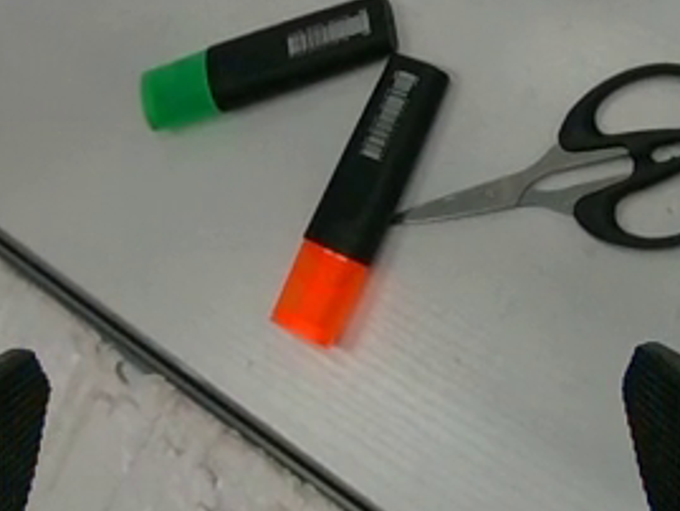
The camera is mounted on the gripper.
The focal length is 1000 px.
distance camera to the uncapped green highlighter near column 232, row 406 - uncapped green highlighter not visible
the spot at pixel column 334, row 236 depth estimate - 34.4 cm
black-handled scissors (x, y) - column 602, row 173
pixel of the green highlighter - column 266, row 61
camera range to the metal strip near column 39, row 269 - 42.1 cm
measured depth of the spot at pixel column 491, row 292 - 33.1 cm
